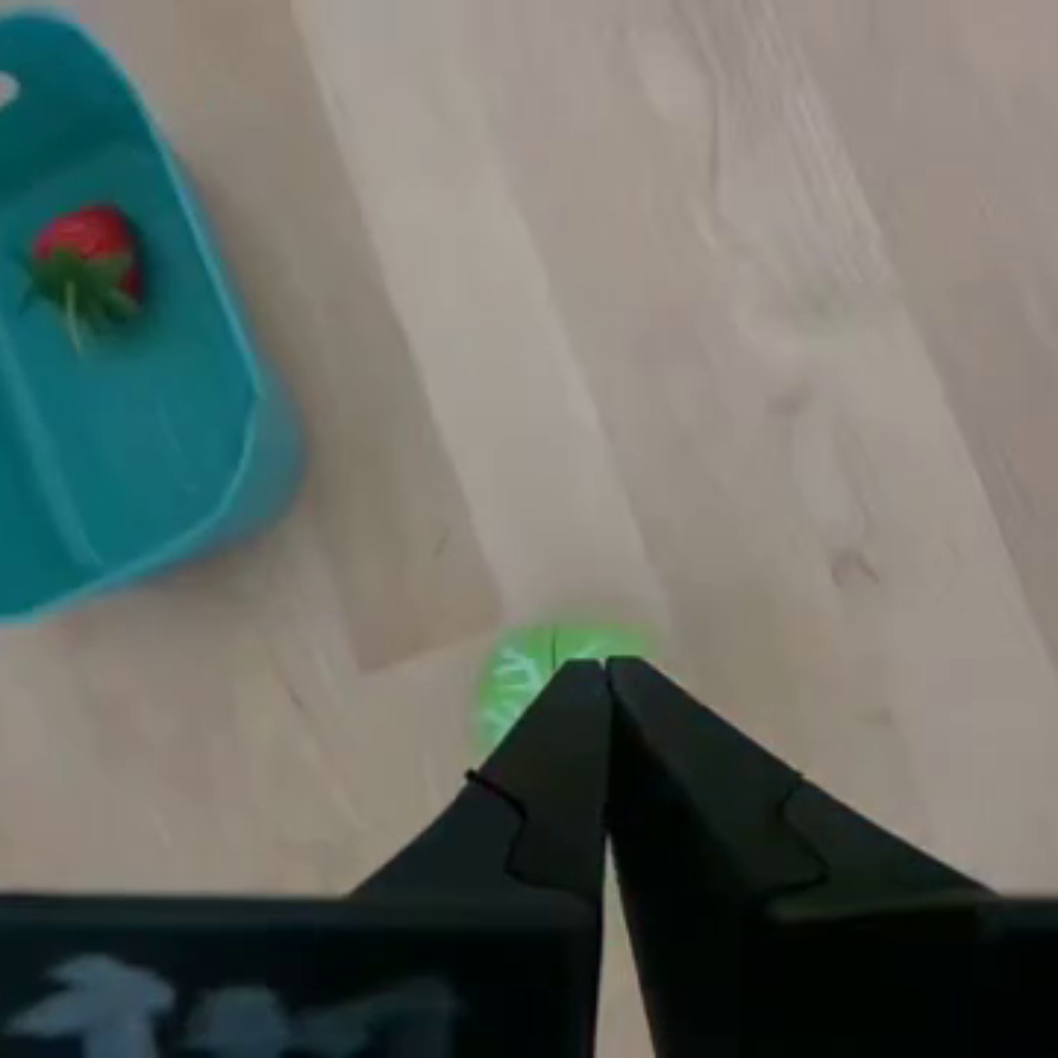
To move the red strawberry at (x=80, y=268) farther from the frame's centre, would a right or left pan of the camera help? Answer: right
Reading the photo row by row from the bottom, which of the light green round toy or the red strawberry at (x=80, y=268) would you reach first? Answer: the light green round toy
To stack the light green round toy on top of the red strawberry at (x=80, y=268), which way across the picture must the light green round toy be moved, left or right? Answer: left
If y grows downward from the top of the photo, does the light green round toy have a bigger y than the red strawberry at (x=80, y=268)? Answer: yes
